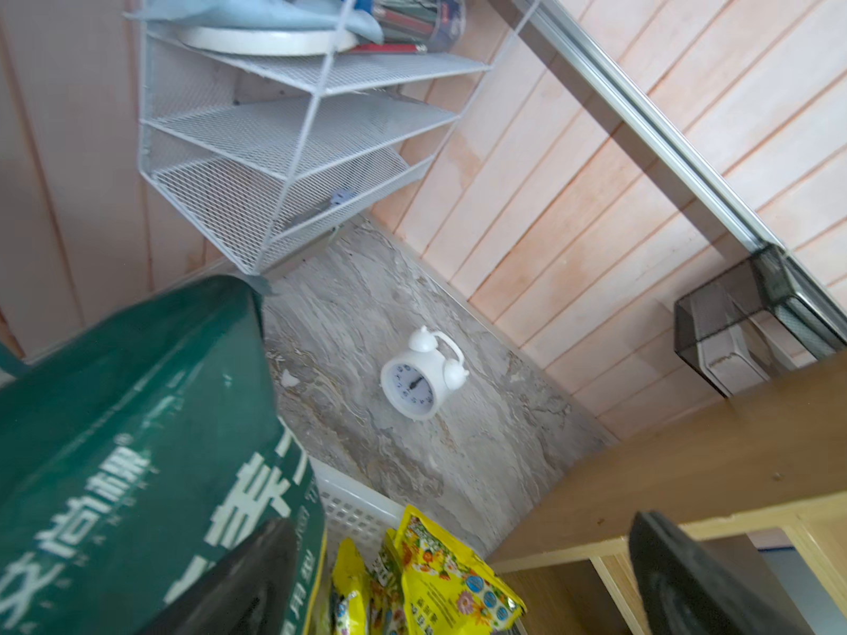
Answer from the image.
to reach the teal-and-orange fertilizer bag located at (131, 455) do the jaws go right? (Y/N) N
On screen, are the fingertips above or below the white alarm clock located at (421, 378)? Below
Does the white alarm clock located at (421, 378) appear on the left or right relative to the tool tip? Left
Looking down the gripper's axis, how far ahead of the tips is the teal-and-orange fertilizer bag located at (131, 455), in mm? 14 mm
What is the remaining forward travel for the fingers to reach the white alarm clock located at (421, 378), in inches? 11.6 in
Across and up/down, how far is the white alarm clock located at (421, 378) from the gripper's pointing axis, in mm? Left by 53 mm; down by 163 mm
